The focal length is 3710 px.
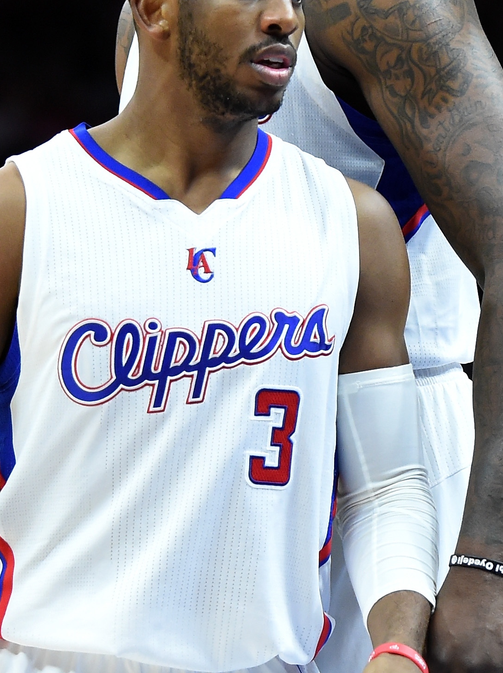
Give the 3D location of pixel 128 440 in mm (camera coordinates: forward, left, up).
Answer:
(5096, 169, -142)

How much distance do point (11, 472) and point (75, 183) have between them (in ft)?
1.39

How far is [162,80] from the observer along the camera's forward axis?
5439mm

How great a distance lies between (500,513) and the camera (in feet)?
17.1

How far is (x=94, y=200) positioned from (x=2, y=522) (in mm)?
474

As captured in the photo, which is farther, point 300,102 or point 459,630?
point 300,102

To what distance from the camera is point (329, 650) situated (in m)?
5.93

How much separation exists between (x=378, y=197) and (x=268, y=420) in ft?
1.89

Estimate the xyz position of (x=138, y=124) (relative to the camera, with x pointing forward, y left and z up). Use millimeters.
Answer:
(5475, 166, 313)

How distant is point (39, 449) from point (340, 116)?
1149 mm

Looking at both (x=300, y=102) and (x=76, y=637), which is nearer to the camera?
(x=76, y=637)

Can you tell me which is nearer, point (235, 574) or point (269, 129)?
point (235, 574)

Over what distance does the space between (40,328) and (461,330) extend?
1398 mm

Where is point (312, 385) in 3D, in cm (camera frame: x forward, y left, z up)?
(523, -9, -7)

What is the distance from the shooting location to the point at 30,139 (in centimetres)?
2900

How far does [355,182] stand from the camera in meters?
5.64

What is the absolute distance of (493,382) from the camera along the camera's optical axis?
5.34 m

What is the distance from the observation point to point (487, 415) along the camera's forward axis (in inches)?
210

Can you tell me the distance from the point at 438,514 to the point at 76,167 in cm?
103

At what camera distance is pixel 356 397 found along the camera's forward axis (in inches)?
212

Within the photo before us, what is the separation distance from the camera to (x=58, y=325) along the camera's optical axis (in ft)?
16.7
